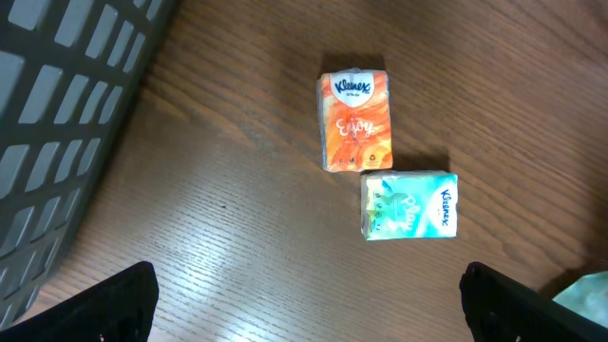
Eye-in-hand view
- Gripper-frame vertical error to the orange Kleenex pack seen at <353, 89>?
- 3 cm up
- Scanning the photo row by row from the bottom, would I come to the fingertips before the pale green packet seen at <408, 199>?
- yes
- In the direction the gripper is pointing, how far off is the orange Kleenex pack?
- 16 cm
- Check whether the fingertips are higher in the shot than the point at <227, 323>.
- yes
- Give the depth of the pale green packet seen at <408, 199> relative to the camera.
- 24 cm
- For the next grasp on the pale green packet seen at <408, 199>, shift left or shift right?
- right
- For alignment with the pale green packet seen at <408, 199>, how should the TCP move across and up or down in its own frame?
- 8 cm right, 5 cm down
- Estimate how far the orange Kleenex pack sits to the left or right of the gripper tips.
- 4 cm right
